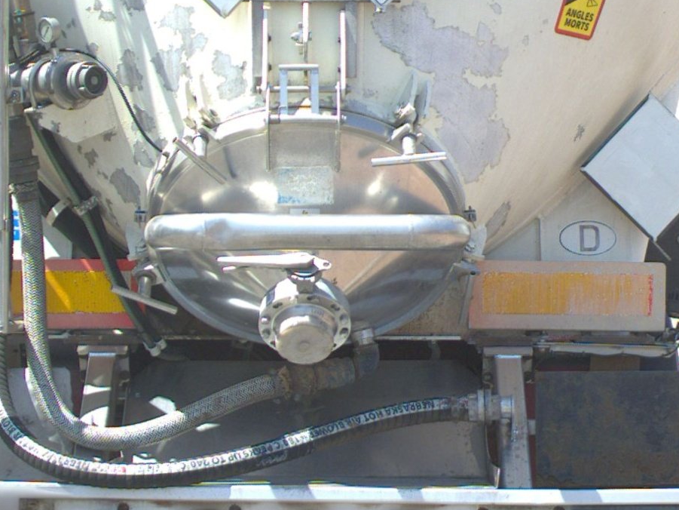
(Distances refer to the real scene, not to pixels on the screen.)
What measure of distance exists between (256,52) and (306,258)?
0.61 metres

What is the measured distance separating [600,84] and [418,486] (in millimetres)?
1182

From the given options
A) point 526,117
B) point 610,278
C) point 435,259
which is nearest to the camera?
point 435,259

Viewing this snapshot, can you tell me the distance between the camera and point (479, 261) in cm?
647

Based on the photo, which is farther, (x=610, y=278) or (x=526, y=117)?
(x=610, y=278)

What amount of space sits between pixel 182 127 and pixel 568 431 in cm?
129

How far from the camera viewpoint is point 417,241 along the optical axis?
20.8 ft

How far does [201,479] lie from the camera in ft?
22.8

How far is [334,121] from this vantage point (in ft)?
21.2

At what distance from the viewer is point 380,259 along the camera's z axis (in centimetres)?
625

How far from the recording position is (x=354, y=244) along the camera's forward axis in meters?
6.22

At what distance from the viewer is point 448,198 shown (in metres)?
6.60

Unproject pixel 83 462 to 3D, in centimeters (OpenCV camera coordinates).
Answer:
(-68, 55, 691)

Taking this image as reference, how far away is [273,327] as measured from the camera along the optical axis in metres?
7.07

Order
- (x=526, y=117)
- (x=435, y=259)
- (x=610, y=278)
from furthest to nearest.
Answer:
(x=610, y=278), (x=526, y=117), (x=435, y=259)

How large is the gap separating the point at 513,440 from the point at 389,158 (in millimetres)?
866

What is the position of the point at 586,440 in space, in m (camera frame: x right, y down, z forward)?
(0.65, 0.49, 6.81)

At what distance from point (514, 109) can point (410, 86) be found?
32cm

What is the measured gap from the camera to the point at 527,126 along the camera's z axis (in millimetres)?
6778

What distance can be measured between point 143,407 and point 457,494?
908 mm

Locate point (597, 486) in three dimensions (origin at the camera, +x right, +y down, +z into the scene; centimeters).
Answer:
(68, 60, 675)

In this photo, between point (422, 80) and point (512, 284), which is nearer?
point (422, 80)
